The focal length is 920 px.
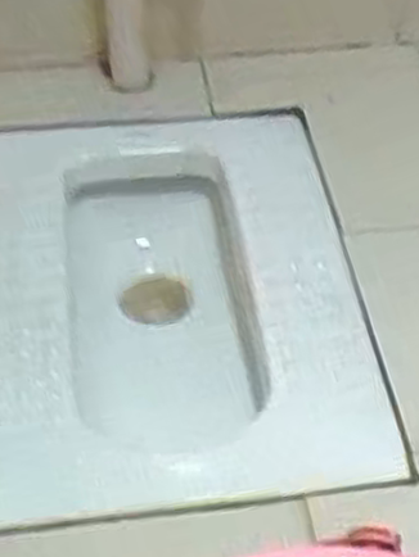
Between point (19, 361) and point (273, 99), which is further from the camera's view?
point (273, 99)

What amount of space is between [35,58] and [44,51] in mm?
15

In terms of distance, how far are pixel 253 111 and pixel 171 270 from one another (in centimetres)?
23.4

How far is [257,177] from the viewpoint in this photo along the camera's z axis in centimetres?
124.5

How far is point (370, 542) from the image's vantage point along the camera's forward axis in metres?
0.47

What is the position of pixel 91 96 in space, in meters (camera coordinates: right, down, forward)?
(-0.164, -0.252, 1.353)

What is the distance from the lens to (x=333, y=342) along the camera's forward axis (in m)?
0.98

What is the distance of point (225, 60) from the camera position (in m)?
1.30

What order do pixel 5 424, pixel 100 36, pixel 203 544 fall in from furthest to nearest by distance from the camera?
pixel 100 36, pixel 5 424, pixel 203 544

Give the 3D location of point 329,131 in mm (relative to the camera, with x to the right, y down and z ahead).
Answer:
(164, -198, 1288)

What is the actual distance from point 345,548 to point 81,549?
40.2 centimetres

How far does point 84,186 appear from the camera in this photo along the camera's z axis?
1.18m

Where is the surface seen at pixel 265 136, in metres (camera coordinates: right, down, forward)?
(0.074, -0.184, 1.246)

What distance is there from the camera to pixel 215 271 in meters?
1.25

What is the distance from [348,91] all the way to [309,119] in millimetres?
69

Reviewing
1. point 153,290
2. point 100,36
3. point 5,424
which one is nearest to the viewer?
point 5,424

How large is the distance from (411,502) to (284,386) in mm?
182

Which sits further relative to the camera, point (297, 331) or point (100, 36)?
point (100, 36)

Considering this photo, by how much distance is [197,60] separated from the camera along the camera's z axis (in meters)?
1.31

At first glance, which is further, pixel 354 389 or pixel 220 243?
pixel 220 243

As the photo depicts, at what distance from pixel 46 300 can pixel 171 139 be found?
34.1 cm

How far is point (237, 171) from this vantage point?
123.8 cm

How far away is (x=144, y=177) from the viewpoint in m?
1.21
